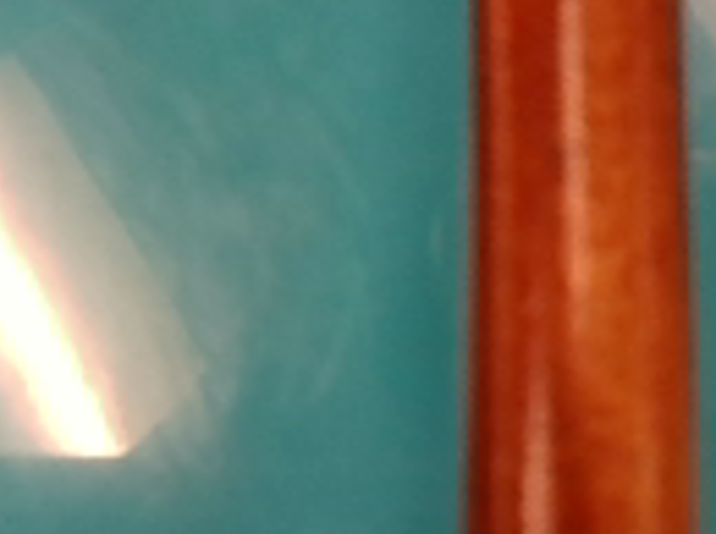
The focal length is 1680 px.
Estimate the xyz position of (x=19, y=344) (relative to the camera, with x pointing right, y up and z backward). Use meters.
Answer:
(-0.019, -0.004, -0.097)

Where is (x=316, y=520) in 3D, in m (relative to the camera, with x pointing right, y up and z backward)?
(-0.002, -0.014, -0.096)

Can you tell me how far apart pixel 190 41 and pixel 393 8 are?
1.2cm

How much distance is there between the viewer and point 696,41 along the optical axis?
0.309 ft

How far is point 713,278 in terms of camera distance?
0.308ft

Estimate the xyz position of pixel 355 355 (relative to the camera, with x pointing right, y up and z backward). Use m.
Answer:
(0.000, -0.005, -0.095)

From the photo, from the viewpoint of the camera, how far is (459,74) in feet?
0.309

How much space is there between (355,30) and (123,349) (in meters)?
0.022

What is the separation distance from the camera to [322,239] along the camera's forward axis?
0.313ft

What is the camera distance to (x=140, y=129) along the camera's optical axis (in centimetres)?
9.6

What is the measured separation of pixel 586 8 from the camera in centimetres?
8.4

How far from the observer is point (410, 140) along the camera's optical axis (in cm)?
9.5

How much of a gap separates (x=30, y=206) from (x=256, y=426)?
0.018 m

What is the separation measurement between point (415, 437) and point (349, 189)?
15 millimetres

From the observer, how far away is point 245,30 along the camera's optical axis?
9.5 cm

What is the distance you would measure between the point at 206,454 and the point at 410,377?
1.2cm

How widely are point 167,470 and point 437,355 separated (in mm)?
17

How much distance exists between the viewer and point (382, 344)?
0.313ft
